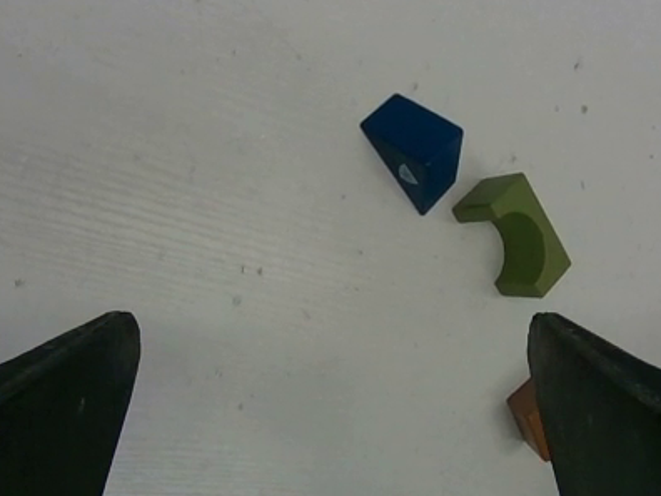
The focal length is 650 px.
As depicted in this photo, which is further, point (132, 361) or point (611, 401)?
point (132, 361)

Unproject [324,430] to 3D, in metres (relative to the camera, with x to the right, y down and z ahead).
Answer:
(-0.003, 0.084, 0.300)

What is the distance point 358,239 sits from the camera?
31.2 cm

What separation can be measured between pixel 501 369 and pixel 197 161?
0.651 feet

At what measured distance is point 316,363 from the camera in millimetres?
299

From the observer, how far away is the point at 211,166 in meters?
0.278

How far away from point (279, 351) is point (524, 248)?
14.4 centimetres

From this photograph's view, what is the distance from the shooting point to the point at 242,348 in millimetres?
283

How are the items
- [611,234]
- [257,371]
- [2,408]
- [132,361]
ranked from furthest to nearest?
1. [611,234]
2. [257,371]
3. [132,361]
4. [2,408]

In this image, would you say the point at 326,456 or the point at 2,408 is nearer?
the point at 2,408

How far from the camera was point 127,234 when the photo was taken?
0.856 feet

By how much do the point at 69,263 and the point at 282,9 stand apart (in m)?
0.145

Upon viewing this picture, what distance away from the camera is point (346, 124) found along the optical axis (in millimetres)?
311

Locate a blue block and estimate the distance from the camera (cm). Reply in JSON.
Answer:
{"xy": [414, 149], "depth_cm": 30.5}

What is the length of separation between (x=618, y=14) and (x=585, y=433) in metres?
0.380

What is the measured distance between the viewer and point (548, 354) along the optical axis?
13.5cm

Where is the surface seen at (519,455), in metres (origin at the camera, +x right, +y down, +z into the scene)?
(0.107, 0.116, 0.360)

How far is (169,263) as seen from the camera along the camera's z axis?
26.8 cm

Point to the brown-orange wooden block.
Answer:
(526,420)
